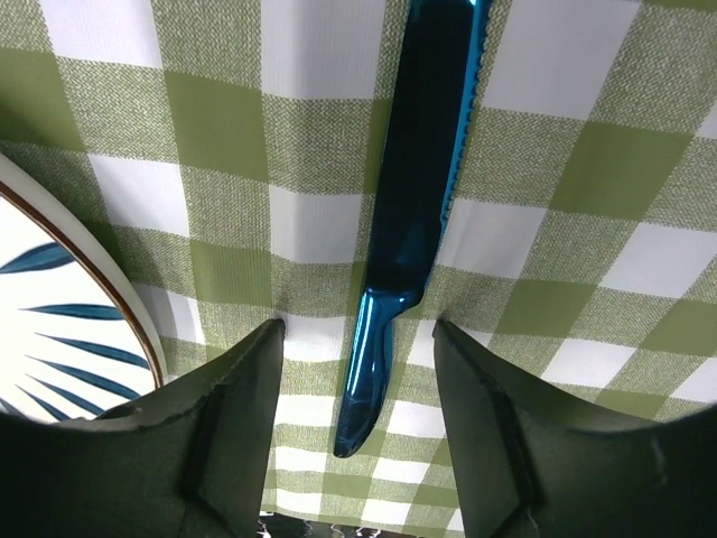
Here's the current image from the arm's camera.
Camera distance of the spot at pixel column 658, row 107? Report lengths in millimeters. 98 mm.
Can you measure the glossy blue metal knife seen at column 419, row 191 to the spot at pixel column 17, row 387? Report lengths in millimeters. 187 mm.
how much deeper in the frame is the spot at pixel column 255, row 232 than the spot at pixel column 312, row 40
Report lengths in millimeters. 34 mm.
Guess how far the glossy blue metal knife seen at column 419, row 191 is from the lens. Report lengths in millimeters. 113 mm.
Tell me how far it is between the spot at pixel column 658, row 107 and the spot at pixel column 601, row 112. Report lengths in millimeters. 12 mm.
For this image, determine the depth of the spot at pixel column 601, row 112. Report lengths in millimeters. 100 mm.
Now determine: the spot at pixel column 343, row 494 or the spot at pixel column 17, row 387, which is farther from the camera? The spot at pixel column 343, row 494.
